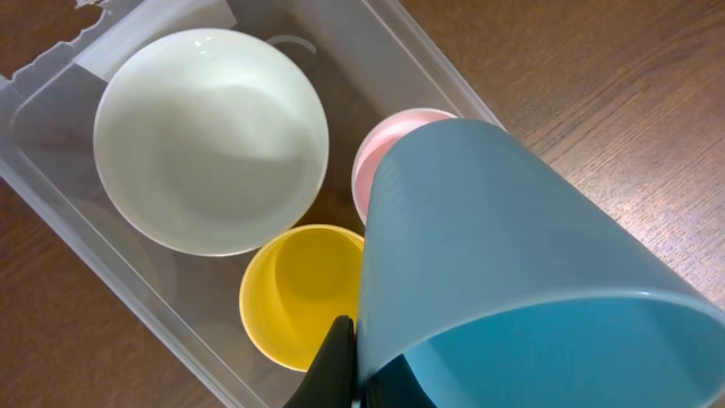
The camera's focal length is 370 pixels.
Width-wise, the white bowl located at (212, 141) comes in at 4.7 inches.
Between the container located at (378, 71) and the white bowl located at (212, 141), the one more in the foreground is the white bowl.
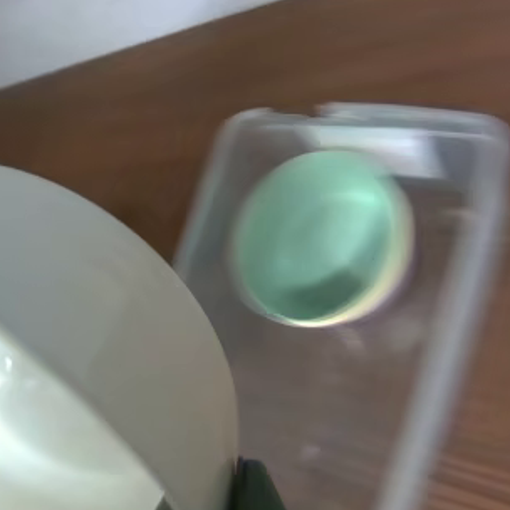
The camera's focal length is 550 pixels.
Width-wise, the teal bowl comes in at 4.9 inches.
